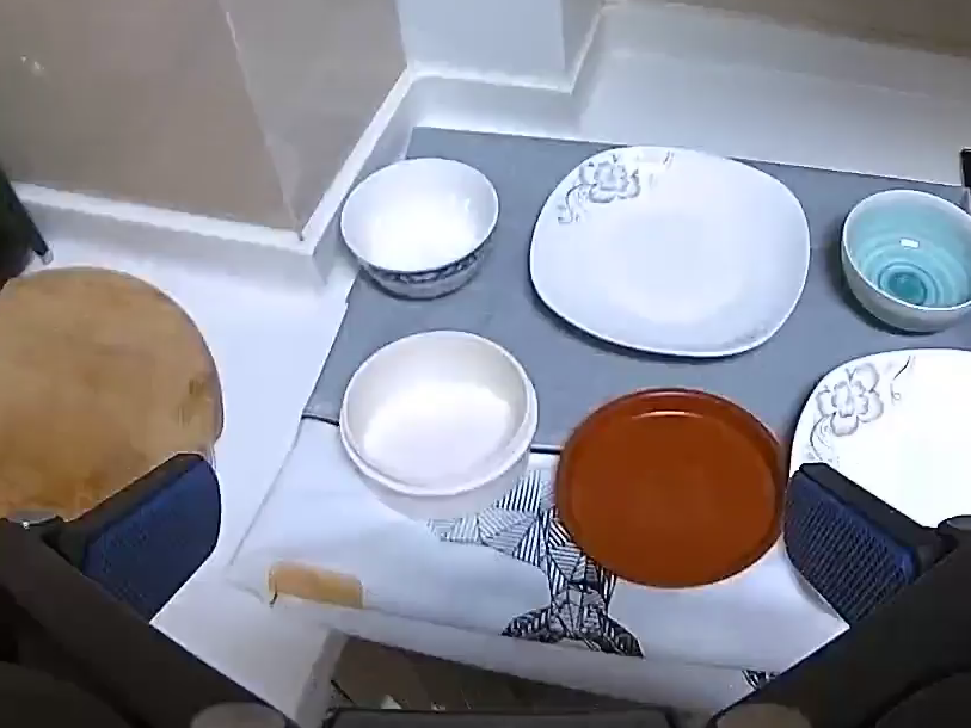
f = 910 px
which is smaller irl, the large white plate at column 681, row 252 or the white bowl at column 416, row 220 white bowl
Left or right: in which direction does the teal bowl at column 920, row 263 need to move to be horizontally centred, with the camera kept still? left
Toward which side of the frame must the large white plate at column 681, row 252 be moved to get to the teal bowl at column 920, row 263? Say left or right. right
Toward the large white plate at column 681, row 252: must the white bowl at column 416, row 220 shift left or right in the frame? right
